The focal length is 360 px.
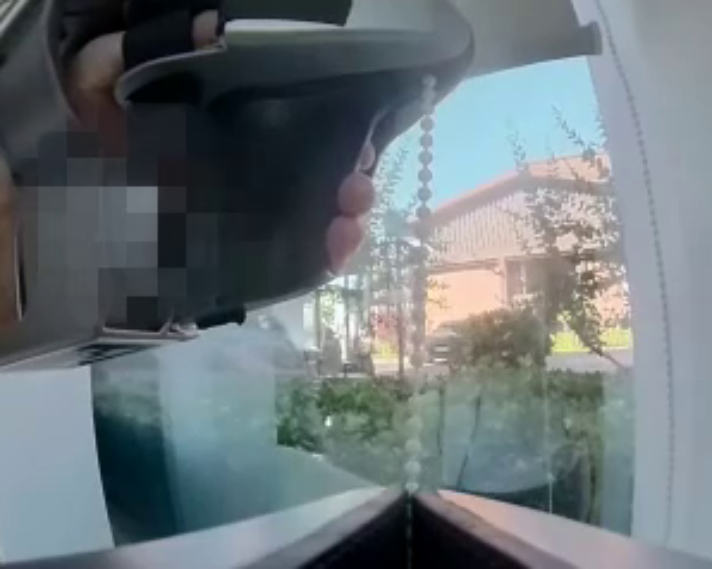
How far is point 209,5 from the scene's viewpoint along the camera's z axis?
0.11m

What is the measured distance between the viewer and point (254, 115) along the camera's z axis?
11.9 cm

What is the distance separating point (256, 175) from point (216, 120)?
0.02 metres

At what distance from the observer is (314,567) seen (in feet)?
0.17

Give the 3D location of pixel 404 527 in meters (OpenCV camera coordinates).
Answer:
(0.010, 0.056, 0.072)

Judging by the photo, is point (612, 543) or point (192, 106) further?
point (192, 106)

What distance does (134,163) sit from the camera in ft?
0.37

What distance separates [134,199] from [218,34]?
6.0cm

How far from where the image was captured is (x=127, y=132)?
114 mm

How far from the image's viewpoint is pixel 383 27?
10.9 cm

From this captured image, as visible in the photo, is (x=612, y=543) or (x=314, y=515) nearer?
(x=612, y=543)

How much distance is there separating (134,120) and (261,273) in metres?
0.07

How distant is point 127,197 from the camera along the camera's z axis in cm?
11.3

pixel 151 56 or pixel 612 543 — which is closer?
pixel 612 543

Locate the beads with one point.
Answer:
(416, 323)

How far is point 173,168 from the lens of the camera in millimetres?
116

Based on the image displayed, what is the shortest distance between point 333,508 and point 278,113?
119 mm

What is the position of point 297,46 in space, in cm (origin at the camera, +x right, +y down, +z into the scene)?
(-2.1, -7.6, 10.7)
